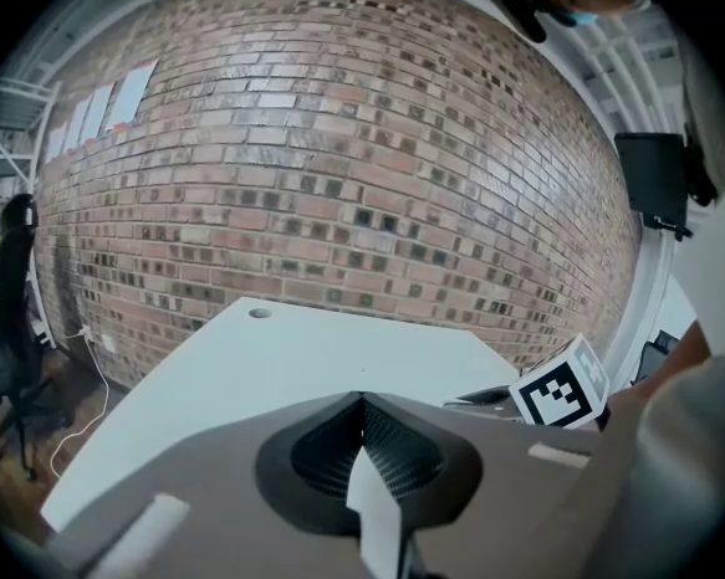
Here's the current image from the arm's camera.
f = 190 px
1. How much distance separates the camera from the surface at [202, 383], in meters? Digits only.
0.195
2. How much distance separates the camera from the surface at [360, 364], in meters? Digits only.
0.339
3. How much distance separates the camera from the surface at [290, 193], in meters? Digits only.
0.464
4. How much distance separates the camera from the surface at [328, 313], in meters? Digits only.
0.537
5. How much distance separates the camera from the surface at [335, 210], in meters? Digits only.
0.495
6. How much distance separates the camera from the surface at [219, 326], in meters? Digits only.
0.335
